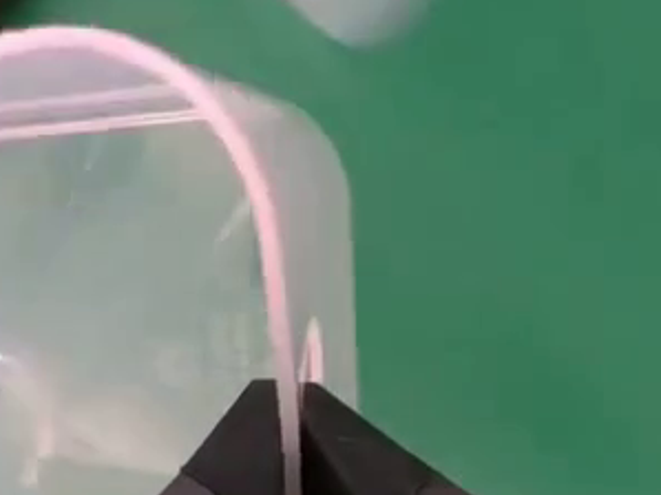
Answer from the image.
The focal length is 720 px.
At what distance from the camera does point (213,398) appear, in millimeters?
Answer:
182
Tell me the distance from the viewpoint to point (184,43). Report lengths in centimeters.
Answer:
42.5
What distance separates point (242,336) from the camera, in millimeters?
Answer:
177
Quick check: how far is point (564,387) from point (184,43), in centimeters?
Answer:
28.0
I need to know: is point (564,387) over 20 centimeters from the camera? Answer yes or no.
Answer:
yes
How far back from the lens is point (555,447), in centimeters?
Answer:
33.1
